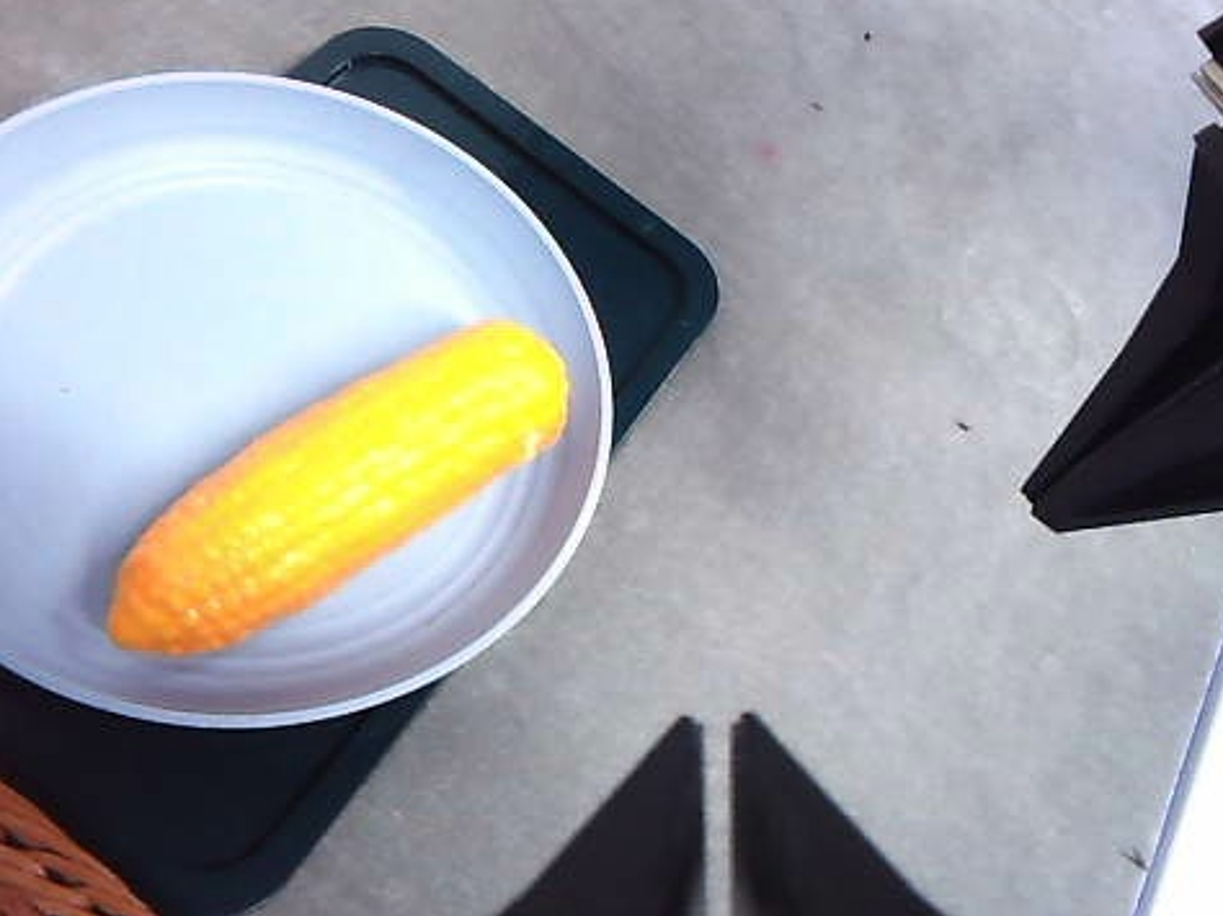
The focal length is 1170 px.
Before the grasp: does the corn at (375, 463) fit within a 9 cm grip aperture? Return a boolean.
true
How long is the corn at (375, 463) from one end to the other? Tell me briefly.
It's 14.4 cm long.
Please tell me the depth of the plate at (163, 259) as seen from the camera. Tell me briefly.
It's about 36.3 cm away.
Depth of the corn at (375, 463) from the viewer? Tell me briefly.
The corn at (375, 463) sits about 32.5 cm away.
